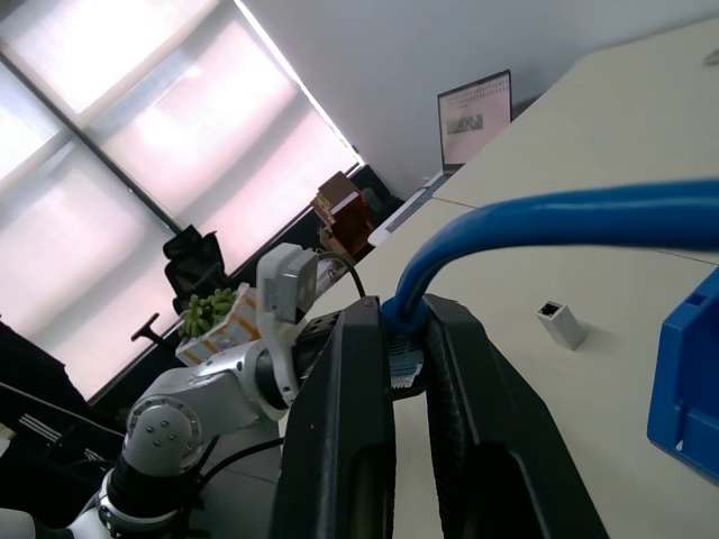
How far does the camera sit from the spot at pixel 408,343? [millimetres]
91 millimetres
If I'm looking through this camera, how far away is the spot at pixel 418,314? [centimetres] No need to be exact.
9 centimetres
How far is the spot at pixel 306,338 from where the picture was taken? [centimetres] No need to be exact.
28 centimetres
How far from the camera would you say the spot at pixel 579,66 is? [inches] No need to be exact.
30 inches
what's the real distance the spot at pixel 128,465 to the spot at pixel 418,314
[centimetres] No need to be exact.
31 centimetres
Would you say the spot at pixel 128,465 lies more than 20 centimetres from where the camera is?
yes
